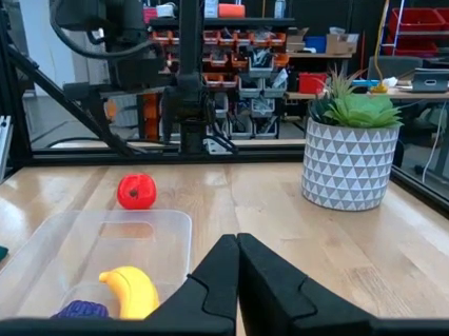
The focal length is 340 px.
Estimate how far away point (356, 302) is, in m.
0.328
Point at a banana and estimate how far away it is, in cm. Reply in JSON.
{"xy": [127, 280], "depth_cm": 30.8}
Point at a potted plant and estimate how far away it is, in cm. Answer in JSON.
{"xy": [353, 119], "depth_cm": 46.3}
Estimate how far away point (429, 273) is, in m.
0.369
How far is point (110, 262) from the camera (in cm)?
39.3
